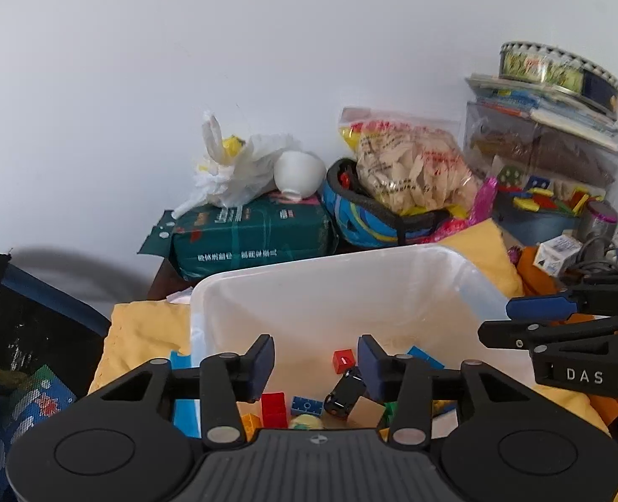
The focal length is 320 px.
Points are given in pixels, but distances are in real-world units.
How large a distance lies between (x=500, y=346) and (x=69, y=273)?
93.7 centimetres

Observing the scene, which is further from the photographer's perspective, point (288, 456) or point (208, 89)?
point (208, 89)

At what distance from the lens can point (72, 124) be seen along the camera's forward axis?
0.49 metres

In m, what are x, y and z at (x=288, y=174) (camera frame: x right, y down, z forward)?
(-0.035, -0.132, 0.532)

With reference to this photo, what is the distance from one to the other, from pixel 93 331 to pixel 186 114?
506 mm

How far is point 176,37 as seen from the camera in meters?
0.46

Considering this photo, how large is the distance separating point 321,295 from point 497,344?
0.565ft

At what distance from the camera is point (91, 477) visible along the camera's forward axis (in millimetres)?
36

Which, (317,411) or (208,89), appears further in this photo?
(208,89)

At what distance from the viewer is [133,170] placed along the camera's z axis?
58.2 cm

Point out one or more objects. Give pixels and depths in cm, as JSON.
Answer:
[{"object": "plain white painted wall", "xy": [273, 76], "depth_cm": 53.2}]

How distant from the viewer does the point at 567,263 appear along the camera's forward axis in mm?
343

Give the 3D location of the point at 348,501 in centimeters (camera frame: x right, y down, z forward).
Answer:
(0.6, 4.2, 4.0)

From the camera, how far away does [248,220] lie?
19.66 inches

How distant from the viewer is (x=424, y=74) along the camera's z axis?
0.55 m

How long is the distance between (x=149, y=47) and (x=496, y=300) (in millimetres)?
685

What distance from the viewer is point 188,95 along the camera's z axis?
525 millimetres

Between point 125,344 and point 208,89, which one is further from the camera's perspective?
point 208,89
